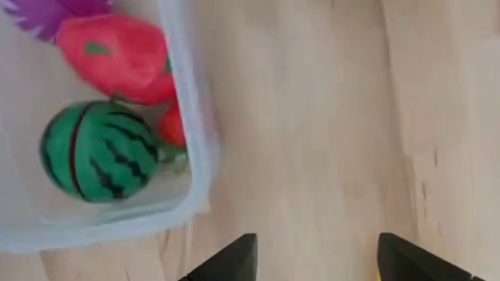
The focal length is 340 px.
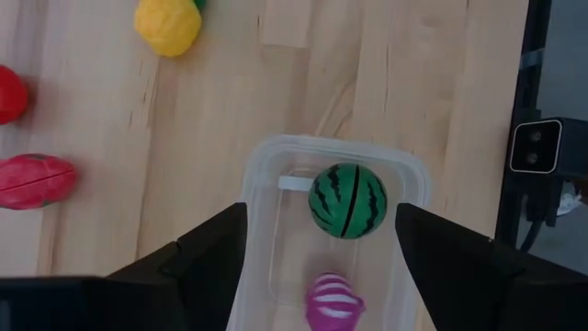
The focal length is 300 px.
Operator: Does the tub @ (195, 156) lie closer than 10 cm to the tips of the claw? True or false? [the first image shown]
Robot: True.
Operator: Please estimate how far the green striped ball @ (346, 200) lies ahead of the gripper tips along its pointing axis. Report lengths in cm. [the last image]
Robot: 9.9 cm along the approach axis.
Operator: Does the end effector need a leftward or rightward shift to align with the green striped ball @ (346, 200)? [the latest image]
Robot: Right, I think.
